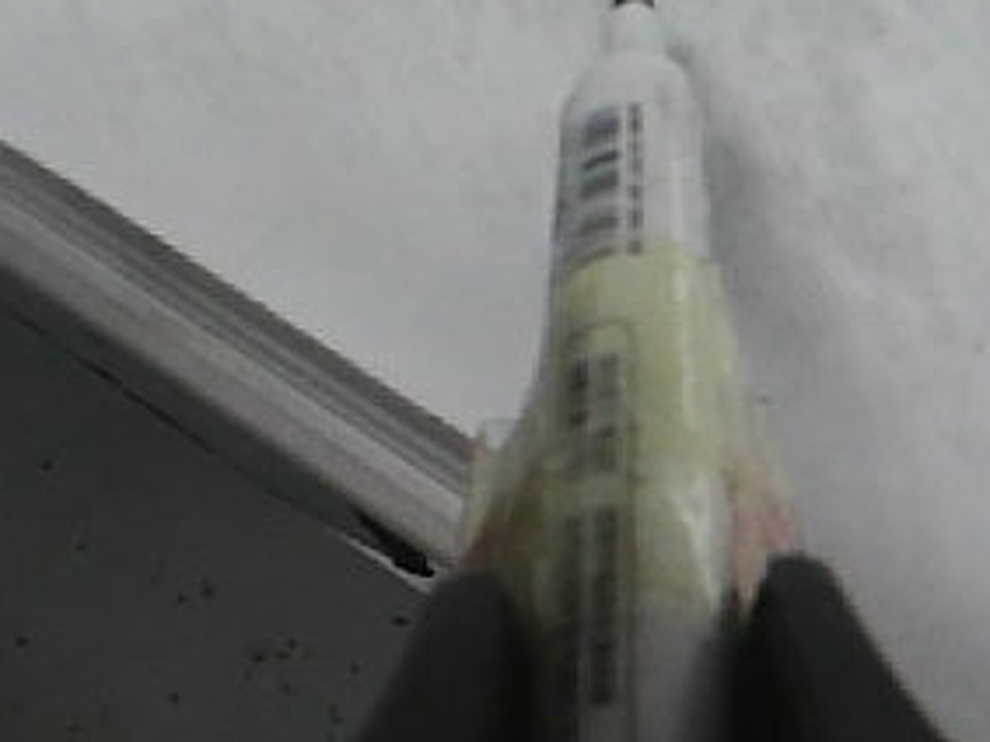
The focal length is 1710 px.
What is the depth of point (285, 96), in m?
0.247
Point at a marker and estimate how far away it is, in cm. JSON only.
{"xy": [624, 512], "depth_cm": 11.7}
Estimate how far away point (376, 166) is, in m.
0.244
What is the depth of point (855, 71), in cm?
20.3
